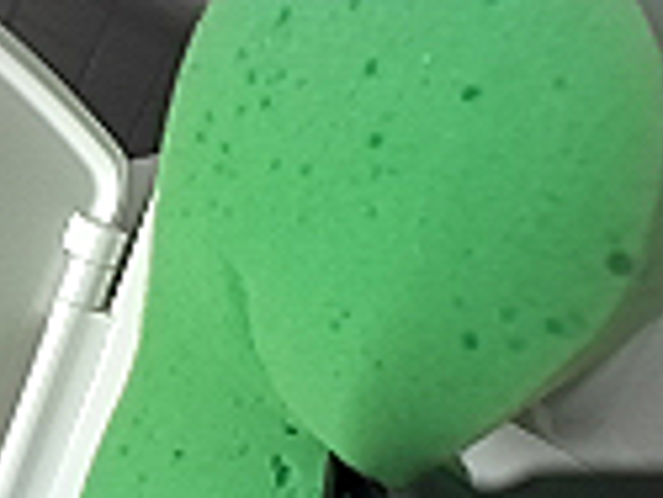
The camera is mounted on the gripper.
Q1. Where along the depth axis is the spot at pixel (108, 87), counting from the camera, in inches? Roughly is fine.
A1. That's 20 in.

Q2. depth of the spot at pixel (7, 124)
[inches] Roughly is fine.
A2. Close to 7 in.

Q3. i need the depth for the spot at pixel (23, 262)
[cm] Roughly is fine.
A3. Close to 21 cm.

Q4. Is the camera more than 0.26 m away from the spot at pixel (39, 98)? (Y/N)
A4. N

